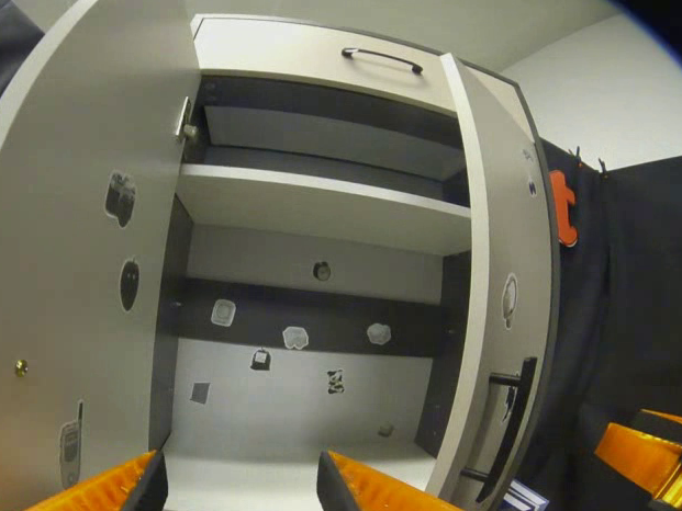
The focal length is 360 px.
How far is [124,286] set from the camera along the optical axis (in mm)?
213

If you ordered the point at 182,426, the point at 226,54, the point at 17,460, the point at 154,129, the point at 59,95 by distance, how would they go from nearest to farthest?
1. the point at 17,460
2. the point at 59,95
3. the point at 154,129
4. the point at 226,54
5. the point at 182,426

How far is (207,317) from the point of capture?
0.565 m

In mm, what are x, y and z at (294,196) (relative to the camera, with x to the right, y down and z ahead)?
(-55, -84, 435)

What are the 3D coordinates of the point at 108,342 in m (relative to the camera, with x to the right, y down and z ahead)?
(-0.148, 0.062, 0.183)

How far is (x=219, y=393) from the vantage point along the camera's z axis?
1.781 ft

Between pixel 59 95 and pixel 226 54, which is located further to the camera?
pixel 226 54

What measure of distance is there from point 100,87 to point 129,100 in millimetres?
46

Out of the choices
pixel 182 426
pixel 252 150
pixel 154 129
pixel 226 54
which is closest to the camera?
pixel 154 129

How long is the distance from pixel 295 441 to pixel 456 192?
618mm

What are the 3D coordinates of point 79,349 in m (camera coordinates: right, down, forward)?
(-0.136, 0.054, 0.141)

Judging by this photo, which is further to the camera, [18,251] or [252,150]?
[252,150]

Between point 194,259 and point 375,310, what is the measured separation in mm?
345

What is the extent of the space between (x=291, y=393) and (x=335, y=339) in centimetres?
13.6

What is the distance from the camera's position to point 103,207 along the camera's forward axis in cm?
16.7

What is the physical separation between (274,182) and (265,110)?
18.5 cm

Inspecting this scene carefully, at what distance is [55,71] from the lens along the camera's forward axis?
0.292ft

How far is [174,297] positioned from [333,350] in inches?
11.77

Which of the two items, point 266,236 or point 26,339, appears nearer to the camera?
point 26,339

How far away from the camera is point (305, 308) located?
0.613 metres

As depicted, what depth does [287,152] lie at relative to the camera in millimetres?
660

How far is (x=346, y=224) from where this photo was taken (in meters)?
0.547

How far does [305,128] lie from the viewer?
54.9cm
